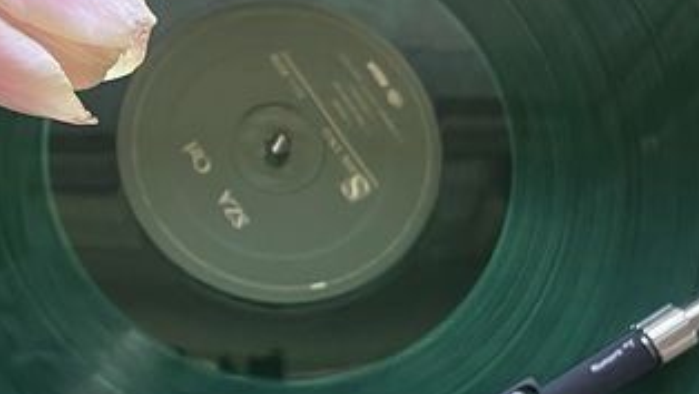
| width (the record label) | 10.2 centimeters |
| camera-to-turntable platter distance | 83.4 centimeters |
